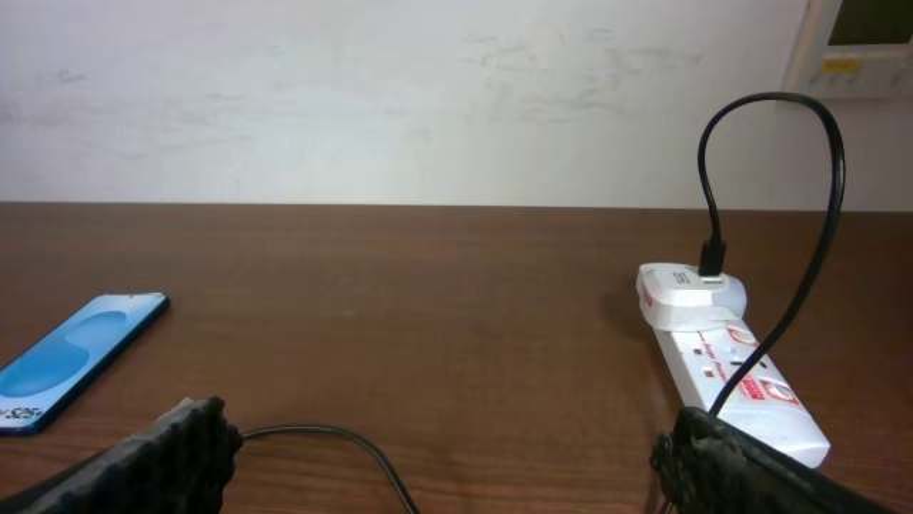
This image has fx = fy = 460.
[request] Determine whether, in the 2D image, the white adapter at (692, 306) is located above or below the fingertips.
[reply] Above.
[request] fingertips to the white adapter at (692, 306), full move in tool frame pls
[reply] Right by 0.174 m, then down by 0.102 m, then forward by 0.221 m.
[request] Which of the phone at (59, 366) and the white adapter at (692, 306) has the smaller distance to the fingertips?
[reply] The white adapter.
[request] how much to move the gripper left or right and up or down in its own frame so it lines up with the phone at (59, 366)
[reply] Left by 0.306 m, then down by 0.154 m.
